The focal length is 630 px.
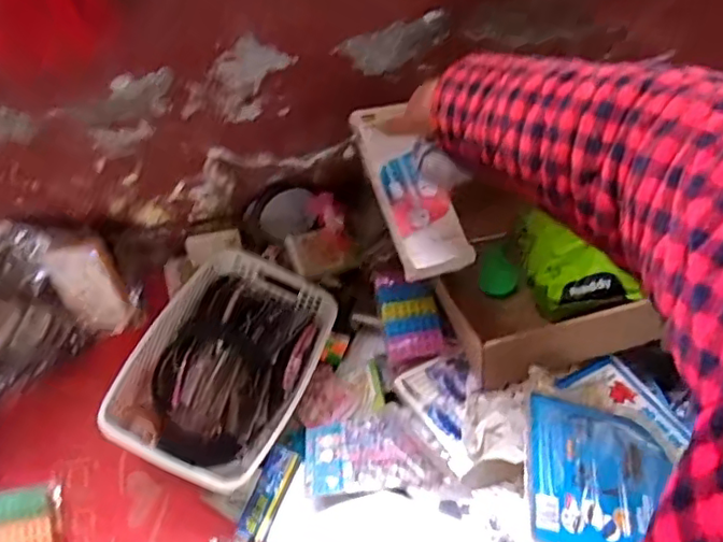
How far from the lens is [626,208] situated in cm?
32.7

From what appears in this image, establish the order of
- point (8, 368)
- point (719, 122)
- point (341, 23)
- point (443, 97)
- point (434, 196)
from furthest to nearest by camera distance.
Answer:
point (8, 368), point (341, 23), point (434, 196), point (443, 97), point (719, 122)

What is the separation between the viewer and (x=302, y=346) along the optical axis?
86.5 cm

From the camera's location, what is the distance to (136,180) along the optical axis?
2.991 ft

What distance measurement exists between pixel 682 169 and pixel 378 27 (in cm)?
60.6

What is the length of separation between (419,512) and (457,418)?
0.368 feet

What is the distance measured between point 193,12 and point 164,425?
0.52m

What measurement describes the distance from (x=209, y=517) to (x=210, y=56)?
0.58 metres

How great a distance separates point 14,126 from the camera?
0.81m

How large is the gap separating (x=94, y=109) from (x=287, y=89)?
0.25 m

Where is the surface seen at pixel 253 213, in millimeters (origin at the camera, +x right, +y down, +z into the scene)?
(-173, -92, 998)

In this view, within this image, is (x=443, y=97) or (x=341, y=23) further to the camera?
(x=341, y=23)

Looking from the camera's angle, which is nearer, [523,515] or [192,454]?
[523,515]

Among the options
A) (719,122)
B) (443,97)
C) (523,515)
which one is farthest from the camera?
(523,515)

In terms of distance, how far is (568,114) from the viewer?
0.40 meters

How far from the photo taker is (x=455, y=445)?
703 mm

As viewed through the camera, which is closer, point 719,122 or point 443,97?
point 719,122

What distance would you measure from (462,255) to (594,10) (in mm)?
447

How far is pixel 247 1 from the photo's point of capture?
74.1 centimetres

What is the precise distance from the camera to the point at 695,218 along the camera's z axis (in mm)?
266

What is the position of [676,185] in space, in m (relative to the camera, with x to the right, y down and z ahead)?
(0.143, -0.039, 0.284)

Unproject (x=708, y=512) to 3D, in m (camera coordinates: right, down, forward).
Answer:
(0.113, 0.079, 0.204)

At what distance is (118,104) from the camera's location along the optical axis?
80.9cm
